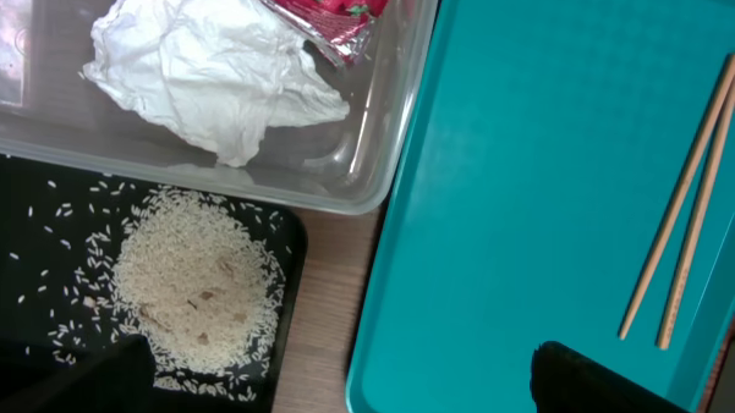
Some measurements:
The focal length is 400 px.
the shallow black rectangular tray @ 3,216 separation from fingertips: 0.326 metres
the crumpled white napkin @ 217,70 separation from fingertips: 0.219 metres
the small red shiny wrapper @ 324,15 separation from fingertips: 0.230 metres
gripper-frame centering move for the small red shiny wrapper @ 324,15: 0.013 metres to the left, 0.077 metres up
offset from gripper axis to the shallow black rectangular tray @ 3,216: 0.256 metres to the left, 0.057 metres down
